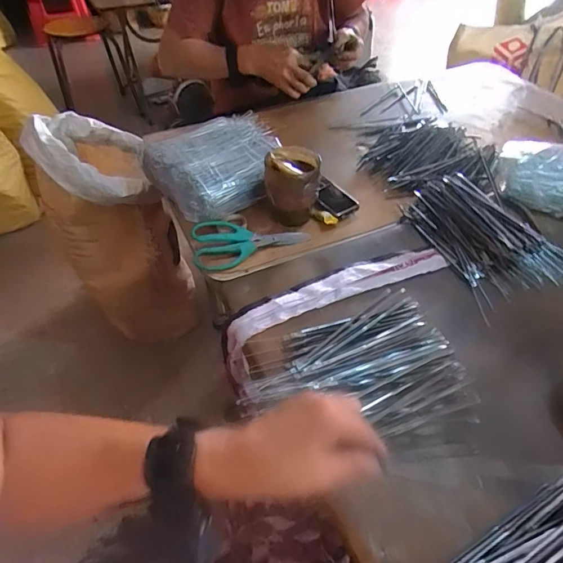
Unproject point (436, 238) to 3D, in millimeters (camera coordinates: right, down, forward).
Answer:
(248, -68, 678)

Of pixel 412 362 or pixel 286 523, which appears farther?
pixel 286 523

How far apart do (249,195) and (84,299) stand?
0.912 metres

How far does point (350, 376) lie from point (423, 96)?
2.823 ft

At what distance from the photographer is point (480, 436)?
0.454m

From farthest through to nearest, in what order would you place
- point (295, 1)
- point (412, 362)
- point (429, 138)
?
point (295, 1)
point (429, 138)
point (412, 362)

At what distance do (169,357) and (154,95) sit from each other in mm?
1553

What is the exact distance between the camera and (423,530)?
1.315 ft

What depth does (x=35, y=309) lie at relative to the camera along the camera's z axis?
4.764 feet

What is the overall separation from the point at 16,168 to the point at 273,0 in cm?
109.9

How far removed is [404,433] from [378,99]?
0.852m

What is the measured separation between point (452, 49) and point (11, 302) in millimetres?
1783

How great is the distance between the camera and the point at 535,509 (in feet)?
1.307

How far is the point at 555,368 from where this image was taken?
0.510 m

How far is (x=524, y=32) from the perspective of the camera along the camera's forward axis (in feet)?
4.590

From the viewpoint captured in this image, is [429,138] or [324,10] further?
[324,10]

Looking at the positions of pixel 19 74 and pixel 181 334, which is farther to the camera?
pixel 19 74

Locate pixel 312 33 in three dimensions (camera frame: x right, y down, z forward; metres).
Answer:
(0.082, -0.652, 1.116)

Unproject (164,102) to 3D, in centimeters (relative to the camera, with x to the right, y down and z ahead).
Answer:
(-61.5, -94.4, 223.5)

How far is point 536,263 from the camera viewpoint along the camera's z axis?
0.614 meters

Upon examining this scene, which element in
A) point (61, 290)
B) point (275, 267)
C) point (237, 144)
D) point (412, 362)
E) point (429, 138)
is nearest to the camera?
point (412, 362)

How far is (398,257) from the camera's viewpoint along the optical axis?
2.131ft

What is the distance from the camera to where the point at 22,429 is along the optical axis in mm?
315
